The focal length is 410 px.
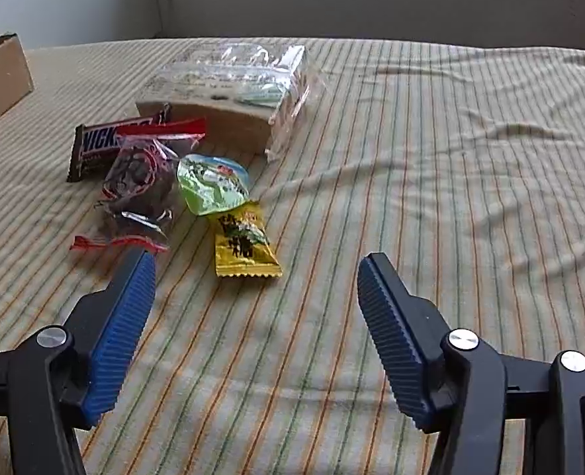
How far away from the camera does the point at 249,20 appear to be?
748 mm

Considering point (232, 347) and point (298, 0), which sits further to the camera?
point (298, 0)

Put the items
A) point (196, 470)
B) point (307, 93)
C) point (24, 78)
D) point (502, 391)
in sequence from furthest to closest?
1. point (24, 78)
2. point (307, 93)
3. point (196, 470)
4. point (502, 391)

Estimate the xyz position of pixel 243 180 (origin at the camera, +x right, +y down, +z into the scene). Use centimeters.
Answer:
(-2.5, -2.9, 20.6)

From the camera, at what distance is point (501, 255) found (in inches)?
6.80

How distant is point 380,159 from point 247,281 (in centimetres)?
10.8

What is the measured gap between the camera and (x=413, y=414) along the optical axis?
0.07 metres

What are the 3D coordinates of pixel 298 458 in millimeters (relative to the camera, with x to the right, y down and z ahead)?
(3, 74, 121)

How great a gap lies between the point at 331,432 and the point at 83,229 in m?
0.16

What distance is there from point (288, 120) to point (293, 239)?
0.285 feet

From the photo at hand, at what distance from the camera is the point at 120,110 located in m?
0.29

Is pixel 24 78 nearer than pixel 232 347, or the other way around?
pixel 232 347

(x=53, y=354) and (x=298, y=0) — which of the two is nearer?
(x=53, y=354)

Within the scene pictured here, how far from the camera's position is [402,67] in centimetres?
31.4

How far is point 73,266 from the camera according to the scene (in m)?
0.18

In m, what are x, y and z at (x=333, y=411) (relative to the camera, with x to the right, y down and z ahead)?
(0.015, 0.061, 0.133)

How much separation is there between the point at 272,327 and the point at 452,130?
0.18 meters

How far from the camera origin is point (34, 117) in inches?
11.61

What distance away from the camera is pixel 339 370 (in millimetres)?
143

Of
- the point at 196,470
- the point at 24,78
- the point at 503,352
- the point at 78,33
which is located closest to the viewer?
the point at 196,470

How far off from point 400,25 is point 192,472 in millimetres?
783

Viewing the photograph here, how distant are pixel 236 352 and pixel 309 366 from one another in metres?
0.03

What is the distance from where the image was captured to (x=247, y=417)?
0.434 ft
